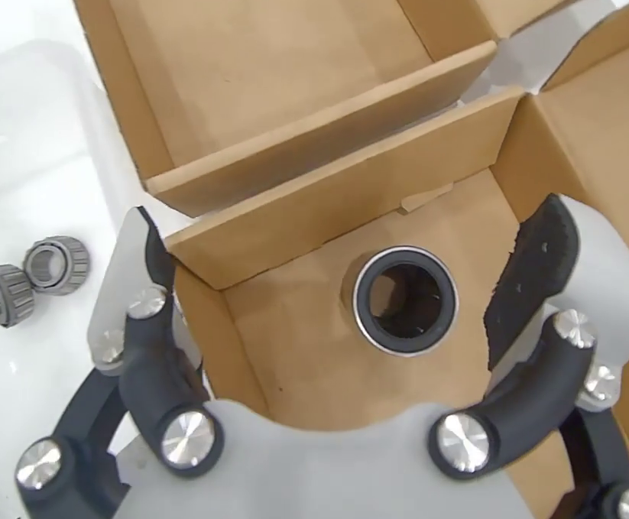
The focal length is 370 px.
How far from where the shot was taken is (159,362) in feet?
0.27

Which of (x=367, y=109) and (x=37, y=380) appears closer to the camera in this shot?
(x=367, y=109)

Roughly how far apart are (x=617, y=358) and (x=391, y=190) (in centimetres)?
15.0

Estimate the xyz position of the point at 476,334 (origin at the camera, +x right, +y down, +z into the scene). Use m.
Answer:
(0.103, 0.048, 0.238)

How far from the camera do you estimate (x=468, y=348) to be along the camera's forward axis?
23.9 centimetres

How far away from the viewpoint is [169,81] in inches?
9.72

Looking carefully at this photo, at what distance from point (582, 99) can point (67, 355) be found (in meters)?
0.34

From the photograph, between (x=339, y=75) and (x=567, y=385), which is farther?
(x=339, y=75)

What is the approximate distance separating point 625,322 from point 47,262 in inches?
11.38

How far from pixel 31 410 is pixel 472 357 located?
11.05 inches

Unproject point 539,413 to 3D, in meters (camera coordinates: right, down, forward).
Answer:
(0.040, 0.028, 0.067)

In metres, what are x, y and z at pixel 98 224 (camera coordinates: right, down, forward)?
(-0.145, -0.024, 0.253)

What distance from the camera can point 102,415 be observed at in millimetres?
88

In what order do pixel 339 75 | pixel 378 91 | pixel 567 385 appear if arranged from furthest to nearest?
1. pixel 339 75
2. pixel 378 91
3. pixel 567 385

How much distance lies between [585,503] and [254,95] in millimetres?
255

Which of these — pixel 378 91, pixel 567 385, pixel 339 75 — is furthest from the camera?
pixel 339 75

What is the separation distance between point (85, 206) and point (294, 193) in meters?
0.16

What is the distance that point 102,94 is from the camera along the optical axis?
25.4 centimetres

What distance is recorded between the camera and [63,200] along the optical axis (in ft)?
0.83

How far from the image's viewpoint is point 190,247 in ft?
0.61

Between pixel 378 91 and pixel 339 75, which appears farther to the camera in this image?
pixel 339 75

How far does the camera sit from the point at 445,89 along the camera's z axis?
0.651ft

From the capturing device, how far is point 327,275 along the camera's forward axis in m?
0.24
